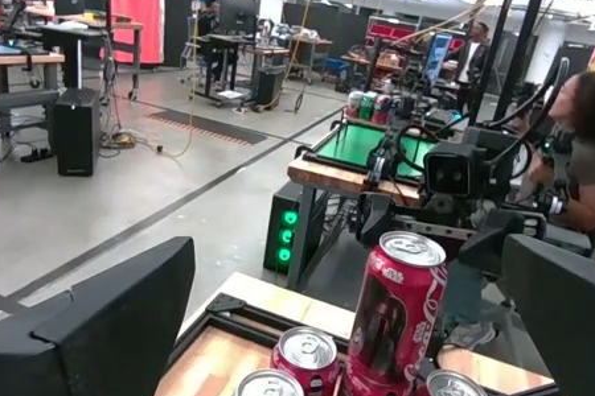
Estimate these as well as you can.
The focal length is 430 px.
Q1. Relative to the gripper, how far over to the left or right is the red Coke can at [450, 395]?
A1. The left-right offset of the red Coke can at [450, 395] with respect to the end effector is 10.7 cm to the right.

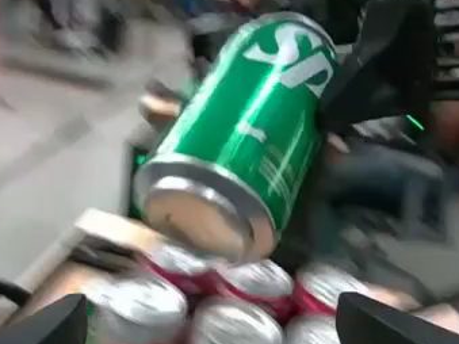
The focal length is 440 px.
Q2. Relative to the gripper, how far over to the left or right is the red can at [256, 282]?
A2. The left-right offset of the red can at [256, 282] with respect to the end effector is 5.4 cm to the right.

